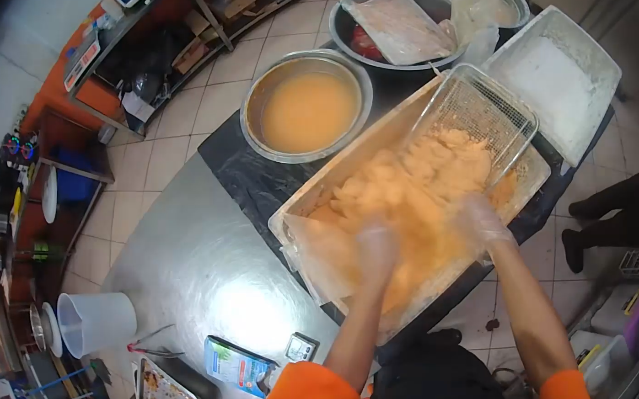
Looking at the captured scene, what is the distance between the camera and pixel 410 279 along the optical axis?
0.599m

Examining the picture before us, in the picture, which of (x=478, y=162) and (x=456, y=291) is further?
(x=456, y=291)

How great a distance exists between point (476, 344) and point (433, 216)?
1.065m

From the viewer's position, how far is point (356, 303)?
1.505 feet

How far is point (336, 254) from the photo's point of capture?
0.549m

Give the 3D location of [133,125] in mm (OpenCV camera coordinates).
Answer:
(-1429, -578, 1729)

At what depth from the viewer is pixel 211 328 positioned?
27.31 inches

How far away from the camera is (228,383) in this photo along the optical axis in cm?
62.7

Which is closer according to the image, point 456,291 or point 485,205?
point 485,205

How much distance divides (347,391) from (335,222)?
37.1 cm

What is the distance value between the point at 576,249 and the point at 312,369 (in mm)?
1713

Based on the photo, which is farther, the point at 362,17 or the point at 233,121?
the point at 233,121

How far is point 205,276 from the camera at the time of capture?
73.2cm

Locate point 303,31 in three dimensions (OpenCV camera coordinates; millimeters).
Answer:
(-167, -1186, 1743)

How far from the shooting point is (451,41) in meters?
0.595

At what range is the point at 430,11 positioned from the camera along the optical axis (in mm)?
618

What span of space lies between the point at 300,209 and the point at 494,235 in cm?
38.2

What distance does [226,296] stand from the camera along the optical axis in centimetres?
71.0

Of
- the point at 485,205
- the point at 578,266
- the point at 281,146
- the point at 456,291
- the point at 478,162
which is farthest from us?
the point at 578,266

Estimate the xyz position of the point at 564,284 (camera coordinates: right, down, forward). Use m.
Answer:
(1.439, 0.484, 1.140)

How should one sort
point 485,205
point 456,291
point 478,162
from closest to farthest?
point 485,205, point 478,162, point 456,291

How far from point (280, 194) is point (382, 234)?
1.037 feet

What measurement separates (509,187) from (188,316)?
0.932 metres
